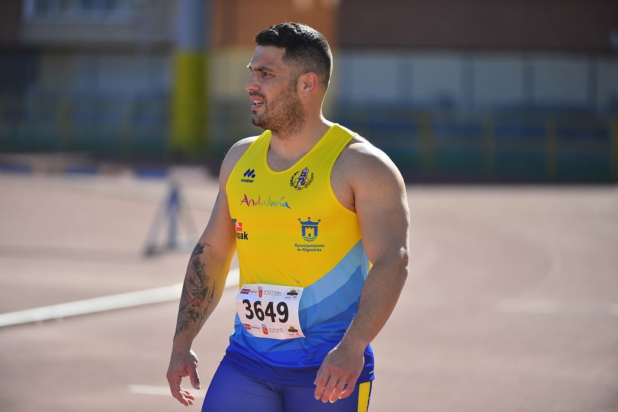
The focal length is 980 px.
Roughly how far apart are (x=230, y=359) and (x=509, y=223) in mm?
15688

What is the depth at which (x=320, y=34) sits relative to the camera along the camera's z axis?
386 centimetres

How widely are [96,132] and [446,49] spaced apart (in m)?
13.9

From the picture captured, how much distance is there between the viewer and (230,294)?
36.9ft

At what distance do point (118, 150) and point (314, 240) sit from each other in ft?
111

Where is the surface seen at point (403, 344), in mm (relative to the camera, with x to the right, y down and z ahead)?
(854, 1253, 8875)

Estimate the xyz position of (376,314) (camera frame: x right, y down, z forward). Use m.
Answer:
(0.24, 0.39, 3.51)

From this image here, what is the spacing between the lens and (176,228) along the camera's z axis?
50.3 ft

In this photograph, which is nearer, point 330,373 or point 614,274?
point 330,373

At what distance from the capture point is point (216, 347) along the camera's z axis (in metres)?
8.55

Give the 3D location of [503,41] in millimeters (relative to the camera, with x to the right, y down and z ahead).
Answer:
(7218, -6095, 36500)

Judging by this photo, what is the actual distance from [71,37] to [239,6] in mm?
9084

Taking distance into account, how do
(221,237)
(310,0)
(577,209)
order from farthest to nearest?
(310,0) → (577,209) → (221,237)

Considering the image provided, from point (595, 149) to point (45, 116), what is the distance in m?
21.4

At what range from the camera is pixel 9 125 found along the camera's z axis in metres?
38.6

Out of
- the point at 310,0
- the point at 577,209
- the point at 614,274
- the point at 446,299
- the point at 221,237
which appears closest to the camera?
the point at 221,237

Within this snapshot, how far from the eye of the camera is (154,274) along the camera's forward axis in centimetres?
1237

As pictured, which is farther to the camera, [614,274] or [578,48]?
[578,48]

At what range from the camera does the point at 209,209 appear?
64.1 feet

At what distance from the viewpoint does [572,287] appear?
1224cm

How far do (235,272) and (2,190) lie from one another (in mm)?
10588

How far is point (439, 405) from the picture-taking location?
6836 millimetres

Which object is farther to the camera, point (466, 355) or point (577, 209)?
point (577, 209)
